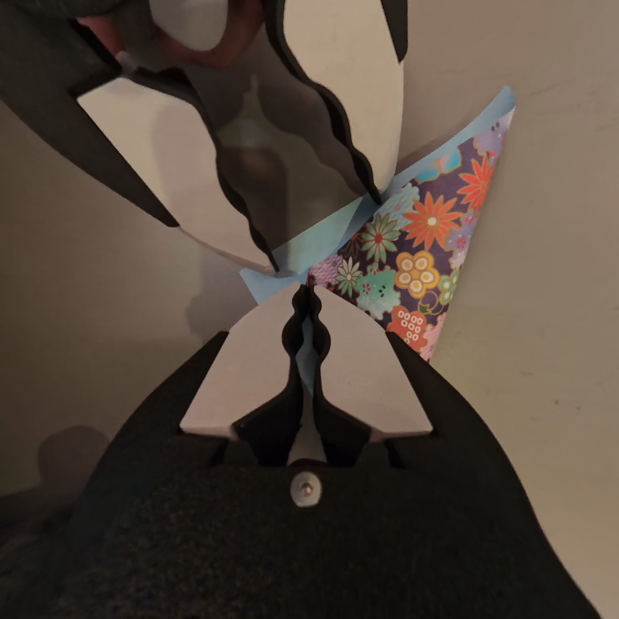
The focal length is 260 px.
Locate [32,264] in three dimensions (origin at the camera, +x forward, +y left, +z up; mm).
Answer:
(160, 171, 28)

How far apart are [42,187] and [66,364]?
0.108 meters

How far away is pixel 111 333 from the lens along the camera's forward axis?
0.161 metres

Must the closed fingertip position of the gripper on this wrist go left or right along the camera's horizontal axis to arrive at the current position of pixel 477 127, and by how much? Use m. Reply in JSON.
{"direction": "right", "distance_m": 0.082}

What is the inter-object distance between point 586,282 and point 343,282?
0.123m

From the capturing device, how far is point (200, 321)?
0.507ft

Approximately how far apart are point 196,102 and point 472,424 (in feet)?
0.373

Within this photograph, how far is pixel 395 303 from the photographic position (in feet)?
0.356

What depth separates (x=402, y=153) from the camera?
0.133 metres

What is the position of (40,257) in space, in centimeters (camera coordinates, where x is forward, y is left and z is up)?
(15.9, 16.5, 3.2)

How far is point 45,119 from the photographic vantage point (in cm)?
6.6

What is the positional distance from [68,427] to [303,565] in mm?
208

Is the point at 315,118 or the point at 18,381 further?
the point at 18,381

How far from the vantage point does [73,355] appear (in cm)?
16.5

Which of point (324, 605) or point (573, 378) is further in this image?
point (573, 378)

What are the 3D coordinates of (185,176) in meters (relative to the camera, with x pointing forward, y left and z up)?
(0.085, 0.041, 0.044)

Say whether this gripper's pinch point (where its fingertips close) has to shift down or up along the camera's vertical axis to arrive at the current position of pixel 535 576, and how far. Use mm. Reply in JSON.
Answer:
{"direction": "down", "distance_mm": 54}

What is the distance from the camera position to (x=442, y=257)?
3.97 inches

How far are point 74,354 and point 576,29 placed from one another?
1.039 feet

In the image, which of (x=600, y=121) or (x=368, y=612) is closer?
(x=368, y=612)

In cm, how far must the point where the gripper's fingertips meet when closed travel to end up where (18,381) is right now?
20.2

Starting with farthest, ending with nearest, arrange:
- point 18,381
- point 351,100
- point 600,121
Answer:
point 18,381
point 600,121
point 351,100

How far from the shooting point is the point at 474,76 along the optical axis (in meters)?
0.125

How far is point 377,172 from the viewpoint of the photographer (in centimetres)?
10.8

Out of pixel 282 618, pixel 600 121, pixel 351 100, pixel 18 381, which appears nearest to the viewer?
pixel 282 618

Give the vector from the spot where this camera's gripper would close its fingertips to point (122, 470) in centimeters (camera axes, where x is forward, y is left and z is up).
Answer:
(-8.8, 3.9, -4.5)

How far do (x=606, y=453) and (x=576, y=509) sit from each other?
0.119 feet
